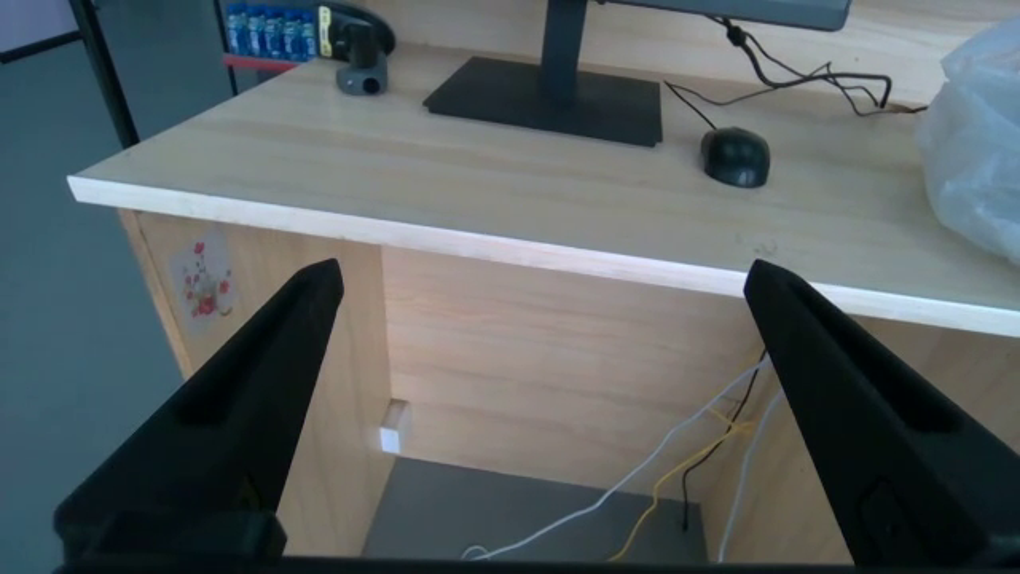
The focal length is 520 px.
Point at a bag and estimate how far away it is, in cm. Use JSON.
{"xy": [968, 129], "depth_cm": 36.8}
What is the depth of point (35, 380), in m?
1.393
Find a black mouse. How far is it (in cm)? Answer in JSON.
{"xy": [735, 149], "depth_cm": 42.3}
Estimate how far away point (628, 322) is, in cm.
91.0
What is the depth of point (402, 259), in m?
0.881
